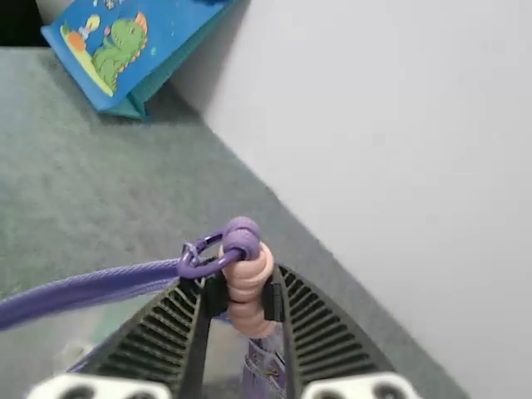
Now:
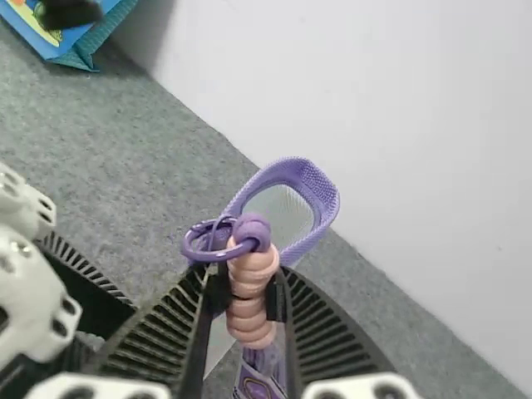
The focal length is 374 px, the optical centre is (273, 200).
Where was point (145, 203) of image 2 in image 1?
hidden
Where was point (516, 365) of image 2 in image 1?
out of view
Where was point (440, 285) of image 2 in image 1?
out of view
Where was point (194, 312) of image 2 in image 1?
on the gripper
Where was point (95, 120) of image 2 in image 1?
[138, 176]
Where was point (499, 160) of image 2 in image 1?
out of view
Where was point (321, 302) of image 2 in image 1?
on the gripper
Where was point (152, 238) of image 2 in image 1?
hidden
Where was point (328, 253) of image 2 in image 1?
hidden
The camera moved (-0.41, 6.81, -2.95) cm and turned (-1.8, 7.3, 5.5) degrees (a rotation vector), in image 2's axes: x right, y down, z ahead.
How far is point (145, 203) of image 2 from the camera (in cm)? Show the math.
Same point in image 1: hidden, so can't triangulate
Depth by eye ≈ 37.6 cm
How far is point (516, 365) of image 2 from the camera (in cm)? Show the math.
Same point in image 1: out of view, so can't triangulate
Depth by eye ≈ 45.9 cm
